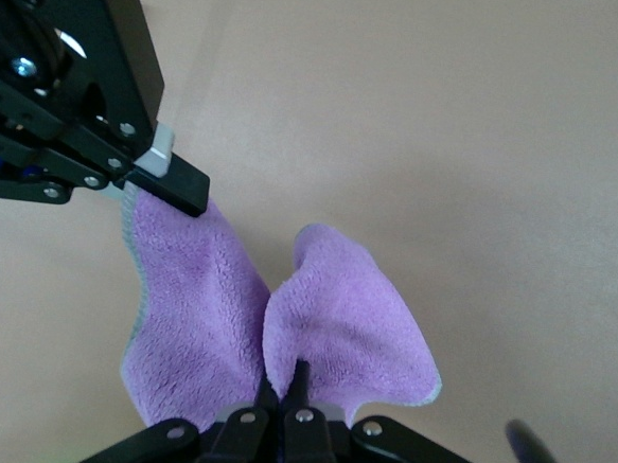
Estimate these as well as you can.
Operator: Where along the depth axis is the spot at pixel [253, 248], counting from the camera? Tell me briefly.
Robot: 18.8 in.
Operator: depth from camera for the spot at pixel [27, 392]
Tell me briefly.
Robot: The spot at pixel [27, 392] sits about 21.7 in away.
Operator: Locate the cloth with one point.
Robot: [333, 305]
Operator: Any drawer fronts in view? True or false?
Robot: False.
